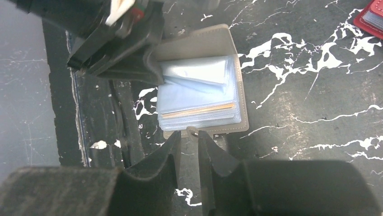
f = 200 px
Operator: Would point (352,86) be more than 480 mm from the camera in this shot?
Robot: Nope
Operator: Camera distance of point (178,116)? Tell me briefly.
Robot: Close to 223 mm.
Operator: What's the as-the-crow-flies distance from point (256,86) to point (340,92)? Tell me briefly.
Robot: About 82 mm apart.
